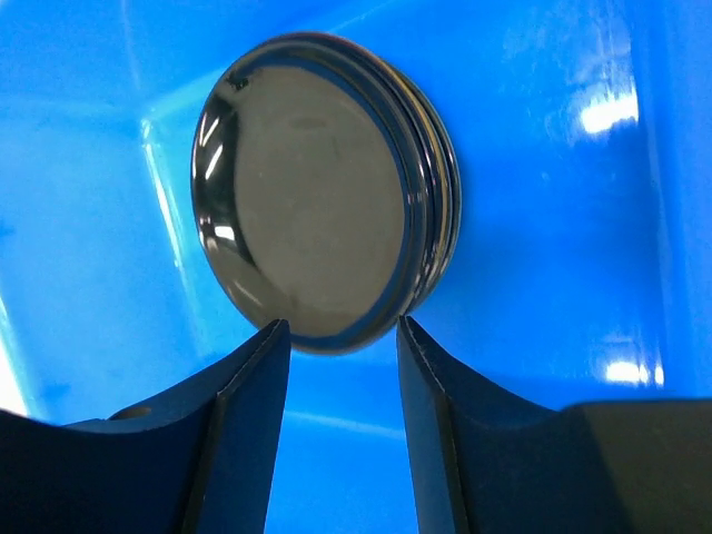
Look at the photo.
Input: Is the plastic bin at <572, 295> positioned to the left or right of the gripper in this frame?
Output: Right, no doubt.
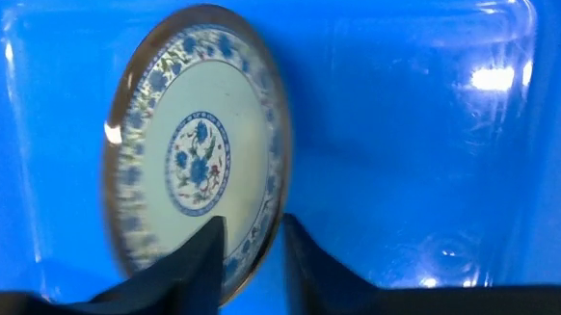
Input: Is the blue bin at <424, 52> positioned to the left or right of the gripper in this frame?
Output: Right, no doubt.
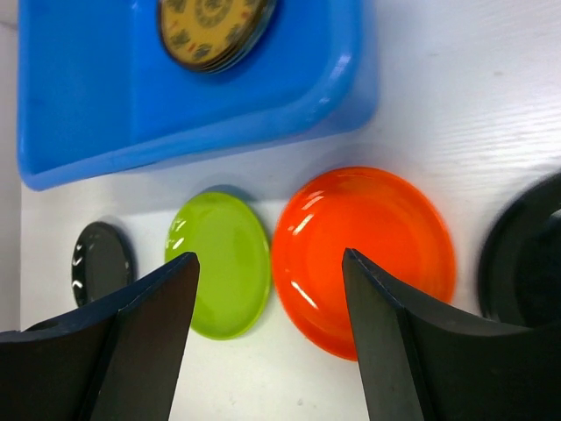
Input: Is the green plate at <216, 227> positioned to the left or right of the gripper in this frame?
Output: Left, no doubt.
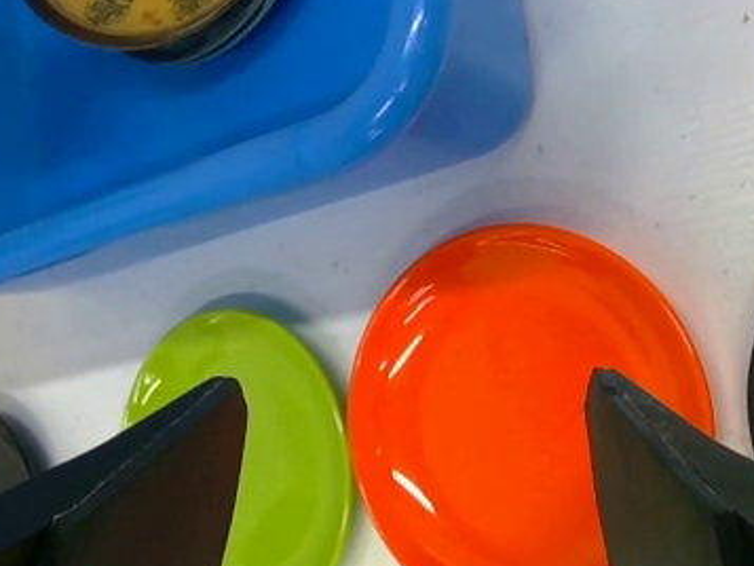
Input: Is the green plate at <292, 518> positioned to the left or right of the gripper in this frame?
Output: Left, no doubt.
